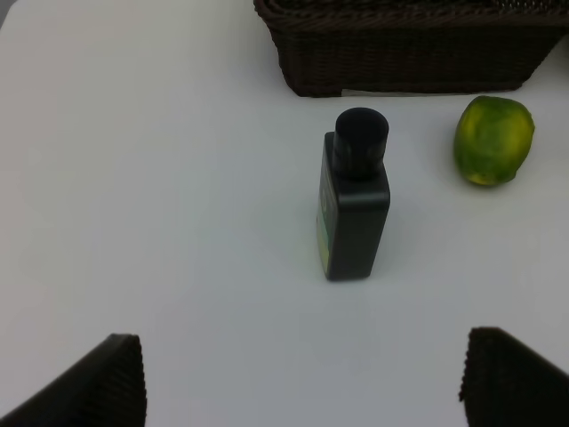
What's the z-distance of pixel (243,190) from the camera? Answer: 46.4 cm.
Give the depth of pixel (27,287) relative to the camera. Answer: 40.5 cm.
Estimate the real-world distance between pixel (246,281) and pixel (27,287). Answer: 16.2 cm.
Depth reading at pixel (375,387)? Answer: 36.5 cm.
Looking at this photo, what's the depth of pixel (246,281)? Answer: 41.1 cm.
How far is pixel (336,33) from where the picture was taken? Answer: 45.4 cm.
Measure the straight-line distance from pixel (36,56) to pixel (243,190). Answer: 28.2 cm.
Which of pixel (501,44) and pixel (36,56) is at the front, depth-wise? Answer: Pixel (501,44).
